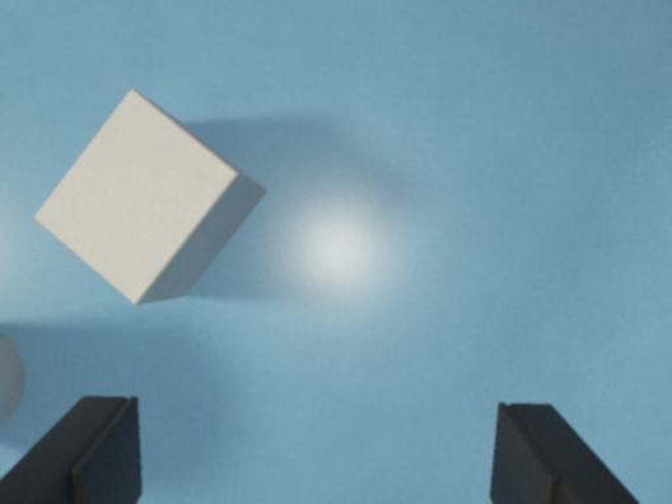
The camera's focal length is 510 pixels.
Q: Looking at this photo, would you say the box located at (150, 202) is nearer to the camera than the point at (353, 494)? Reply YES or NO.
A: YES.
Q: Find the depth of the point at (82, 282).
A: 28.5 cm.
Q: Has the point at (331, 76) got more than 10 cm of space between it and the camera? Reply YES or NO.
A: YES.
Q: So how far away from us is the point at (641, 206) in this picture?
A: 25.6 cm.
Q: For the log: distance between the point at (238, 244) and the box located at (150, 202)?
A: 6.2 cm.
Q: What distance is there between the point at (538, 152) and the point at (337, 171)?
A: 10.3 cm.
